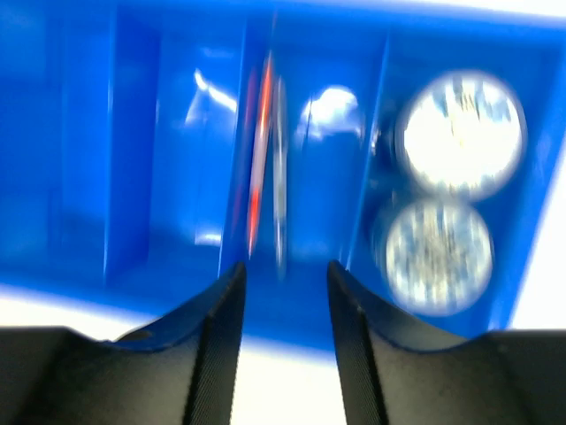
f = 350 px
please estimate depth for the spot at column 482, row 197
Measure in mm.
Approximately 196 millimeters.
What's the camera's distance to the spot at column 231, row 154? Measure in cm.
27.7 centimeters from the camera.
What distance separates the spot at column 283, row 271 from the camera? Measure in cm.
Close to 27.7 centimeters.
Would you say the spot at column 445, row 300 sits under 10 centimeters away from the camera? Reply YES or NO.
NO
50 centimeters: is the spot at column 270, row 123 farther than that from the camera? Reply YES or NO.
NO
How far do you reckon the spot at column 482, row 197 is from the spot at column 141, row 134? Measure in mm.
roughly 242 millimeters
